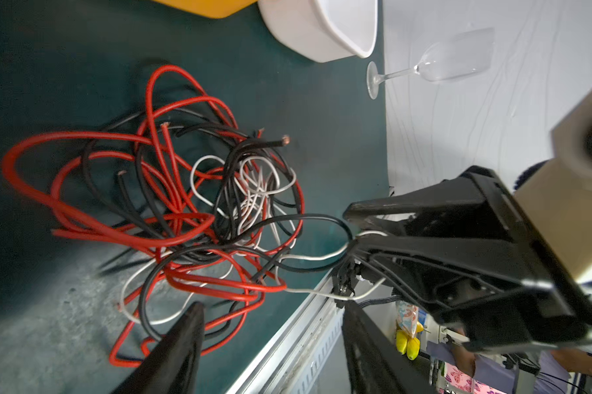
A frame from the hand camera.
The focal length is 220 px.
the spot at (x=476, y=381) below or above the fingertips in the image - below
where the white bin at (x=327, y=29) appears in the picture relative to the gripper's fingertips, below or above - above
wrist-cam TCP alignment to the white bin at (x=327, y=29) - 5 centimeters right, 12 centimeters up
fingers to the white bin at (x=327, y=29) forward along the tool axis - 16 centimeters
